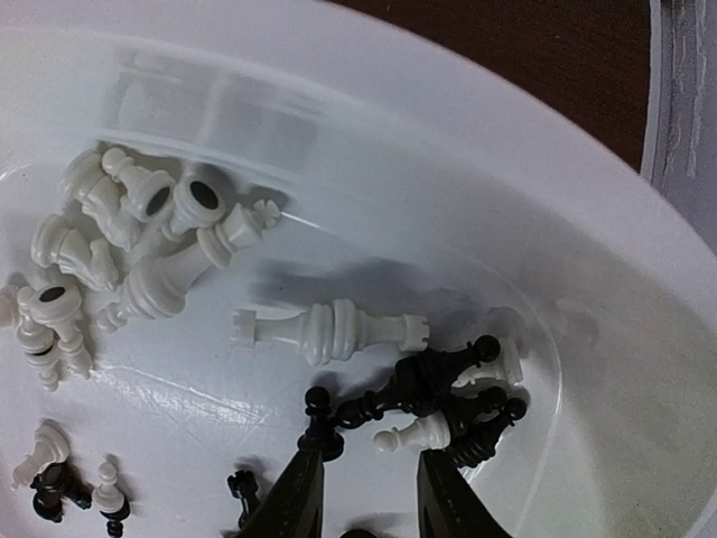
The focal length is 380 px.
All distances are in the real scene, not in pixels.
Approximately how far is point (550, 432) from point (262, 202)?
0.120 meters

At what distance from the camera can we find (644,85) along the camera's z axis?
0.103 m

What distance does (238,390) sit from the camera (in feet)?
0.391

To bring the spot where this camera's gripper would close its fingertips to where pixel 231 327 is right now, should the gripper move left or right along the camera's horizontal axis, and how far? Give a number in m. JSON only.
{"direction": "left", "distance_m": 0.043}

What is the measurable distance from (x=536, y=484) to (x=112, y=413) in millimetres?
165

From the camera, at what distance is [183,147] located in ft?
0.301

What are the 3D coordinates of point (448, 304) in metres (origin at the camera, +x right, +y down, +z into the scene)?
(0.026, 0.012, 0.113)

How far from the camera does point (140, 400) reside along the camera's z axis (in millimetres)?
120

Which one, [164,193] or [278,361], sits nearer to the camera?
[164,193]

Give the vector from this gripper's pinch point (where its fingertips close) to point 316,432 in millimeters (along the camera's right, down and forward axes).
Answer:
(-17, 0, 24)

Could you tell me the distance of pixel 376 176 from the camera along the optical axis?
0.098m

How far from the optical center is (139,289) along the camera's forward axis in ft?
0.297

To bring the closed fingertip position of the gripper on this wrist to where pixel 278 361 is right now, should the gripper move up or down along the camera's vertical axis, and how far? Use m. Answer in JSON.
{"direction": "up", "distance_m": 0.024}

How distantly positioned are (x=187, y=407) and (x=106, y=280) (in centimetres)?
5.3

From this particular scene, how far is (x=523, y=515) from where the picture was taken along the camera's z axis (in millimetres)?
112

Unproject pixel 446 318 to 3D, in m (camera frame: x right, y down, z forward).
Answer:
(0.025, 0.016, 0.115)

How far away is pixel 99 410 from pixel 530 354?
0.543 feet

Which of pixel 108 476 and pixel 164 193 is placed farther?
pixel 108 476

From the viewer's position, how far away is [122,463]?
128mm

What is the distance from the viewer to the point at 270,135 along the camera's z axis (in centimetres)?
9.3

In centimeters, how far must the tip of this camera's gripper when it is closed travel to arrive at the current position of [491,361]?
4.8

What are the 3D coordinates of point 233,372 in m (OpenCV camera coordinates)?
(-0.043, 0.035, 0.117)

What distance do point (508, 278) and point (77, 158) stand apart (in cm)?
13.7

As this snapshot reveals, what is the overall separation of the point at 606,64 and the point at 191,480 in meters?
0.226
